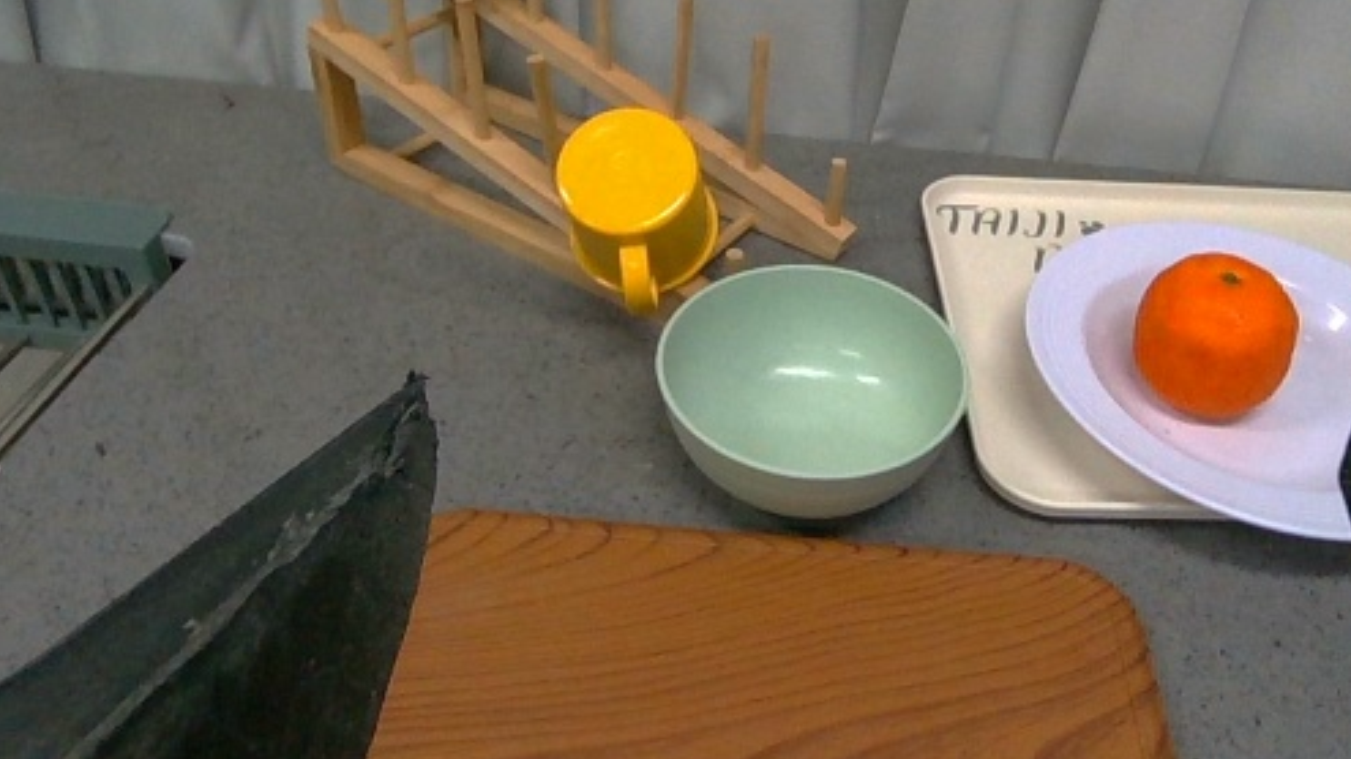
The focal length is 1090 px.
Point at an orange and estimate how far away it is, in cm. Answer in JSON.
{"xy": [1213, 326], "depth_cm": 49.2}
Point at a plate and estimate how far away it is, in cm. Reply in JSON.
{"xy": [1262, 468], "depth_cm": 51.2}
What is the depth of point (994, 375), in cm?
55.6
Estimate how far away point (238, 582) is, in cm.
7.2
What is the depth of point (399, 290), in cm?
59.2
